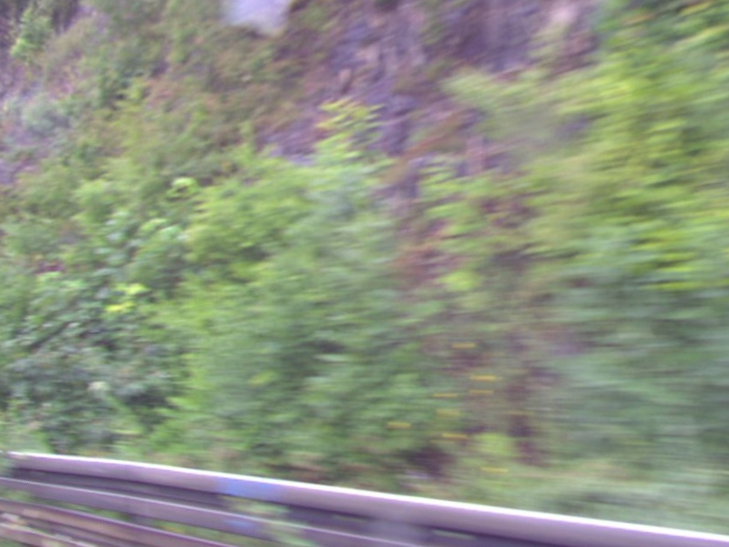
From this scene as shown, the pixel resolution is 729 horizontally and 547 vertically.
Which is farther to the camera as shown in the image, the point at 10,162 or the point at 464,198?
the point at 10,162

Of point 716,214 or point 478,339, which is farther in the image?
point 478,339

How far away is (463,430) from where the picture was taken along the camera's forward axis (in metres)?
6.63

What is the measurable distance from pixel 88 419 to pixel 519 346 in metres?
5.78

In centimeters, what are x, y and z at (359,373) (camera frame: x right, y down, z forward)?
(-2, 79, 728)

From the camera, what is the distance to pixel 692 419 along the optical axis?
15.4 ft

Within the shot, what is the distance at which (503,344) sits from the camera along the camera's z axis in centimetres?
693

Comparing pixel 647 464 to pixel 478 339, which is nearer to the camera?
pixel 647 464

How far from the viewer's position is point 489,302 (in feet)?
23.4

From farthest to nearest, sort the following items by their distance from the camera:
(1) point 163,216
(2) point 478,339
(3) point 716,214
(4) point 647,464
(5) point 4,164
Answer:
(5) point 4,164 > (1) point 163,216 > (2) point 478,339 > (3) point 716,214 > (4) point 647,464

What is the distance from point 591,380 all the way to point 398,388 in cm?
154

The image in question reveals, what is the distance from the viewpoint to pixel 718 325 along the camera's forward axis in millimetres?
4954

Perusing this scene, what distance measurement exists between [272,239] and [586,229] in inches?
144

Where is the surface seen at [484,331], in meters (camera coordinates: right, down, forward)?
(0.98, 0.45, 7.28)

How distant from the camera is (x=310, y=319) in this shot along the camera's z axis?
8.12 metres

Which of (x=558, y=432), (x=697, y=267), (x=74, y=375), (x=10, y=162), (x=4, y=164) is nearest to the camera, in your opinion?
(x=697, y=267)

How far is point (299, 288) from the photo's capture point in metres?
9.32

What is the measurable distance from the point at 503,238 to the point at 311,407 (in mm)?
2076

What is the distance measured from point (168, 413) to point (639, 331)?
5096 millimetres

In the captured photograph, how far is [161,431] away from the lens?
807 cm

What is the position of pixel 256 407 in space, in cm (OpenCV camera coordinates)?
(-86, 107, 745)

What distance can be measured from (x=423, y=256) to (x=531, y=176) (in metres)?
1.27

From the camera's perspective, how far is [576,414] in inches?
238
